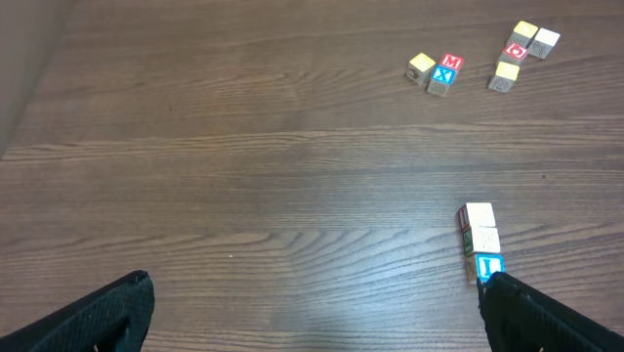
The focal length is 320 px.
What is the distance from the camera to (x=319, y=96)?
1.708 feet

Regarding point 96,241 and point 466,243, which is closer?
point 466,243

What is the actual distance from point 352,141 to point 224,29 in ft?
1.14

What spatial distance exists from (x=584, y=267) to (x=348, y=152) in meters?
0.33

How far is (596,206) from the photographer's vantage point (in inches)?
16.10

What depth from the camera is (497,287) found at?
0.08 m

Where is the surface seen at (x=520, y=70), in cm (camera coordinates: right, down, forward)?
(34.0, -17.2, 51.3)

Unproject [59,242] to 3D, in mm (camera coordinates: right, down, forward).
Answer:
(-358, 93, 446)

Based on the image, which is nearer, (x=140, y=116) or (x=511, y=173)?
(x=511, y=173)

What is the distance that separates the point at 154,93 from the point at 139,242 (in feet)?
0.86

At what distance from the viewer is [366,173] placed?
455 mm

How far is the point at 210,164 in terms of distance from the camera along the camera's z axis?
48.1cm

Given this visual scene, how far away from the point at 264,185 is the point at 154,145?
196 mm

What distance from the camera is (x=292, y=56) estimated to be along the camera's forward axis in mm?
564

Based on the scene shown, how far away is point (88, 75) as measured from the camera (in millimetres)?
583

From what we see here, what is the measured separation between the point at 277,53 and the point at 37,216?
45.6 centimetres

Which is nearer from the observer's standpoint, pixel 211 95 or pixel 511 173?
pixel 511 173

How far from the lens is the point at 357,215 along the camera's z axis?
16.89 inches

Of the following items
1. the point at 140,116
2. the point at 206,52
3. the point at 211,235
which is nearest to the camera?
the point at 211,235

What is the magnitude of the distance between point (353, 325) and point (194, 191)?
284 mm

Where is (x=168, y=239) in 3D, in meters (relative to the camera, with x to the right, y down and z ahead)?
(-0.197, 0.087, 0.435)

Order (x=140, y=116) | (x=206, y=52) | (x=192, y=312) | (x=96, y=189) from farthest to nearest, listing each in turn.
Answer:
(x=206, y=52) > (x=140, y=116) > (x=96, y=189) > (x=192, y=312)

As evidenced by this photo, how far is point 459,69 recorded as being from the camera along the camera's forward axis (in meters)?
0.52
